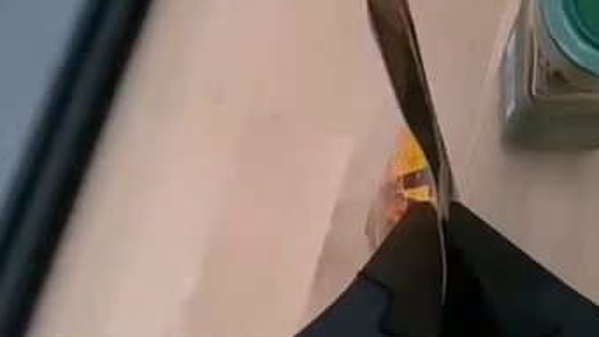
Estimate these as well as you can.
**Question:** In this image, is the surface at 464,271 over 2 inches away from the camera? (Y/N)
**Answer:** Y

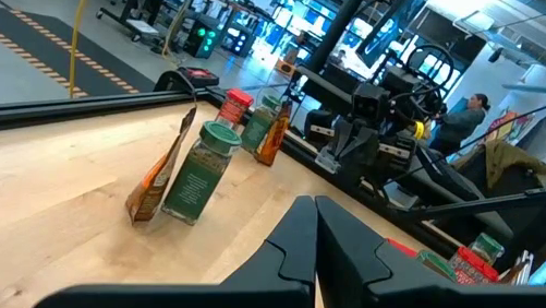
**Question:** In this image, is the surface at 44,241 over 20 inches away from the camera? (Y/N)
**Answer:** N

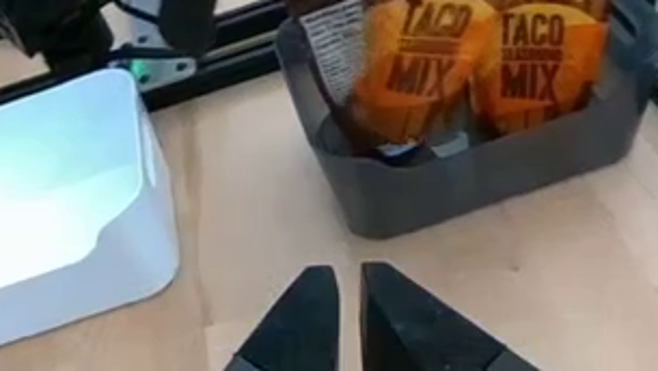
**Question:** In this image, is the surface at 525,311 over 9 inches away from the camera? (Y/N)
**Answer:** Y

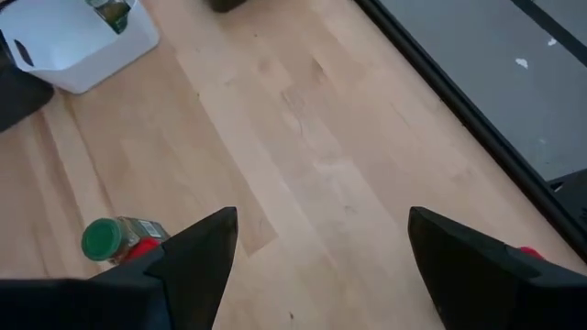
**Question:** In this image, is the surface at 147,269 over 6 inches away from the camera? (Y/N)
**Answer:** N

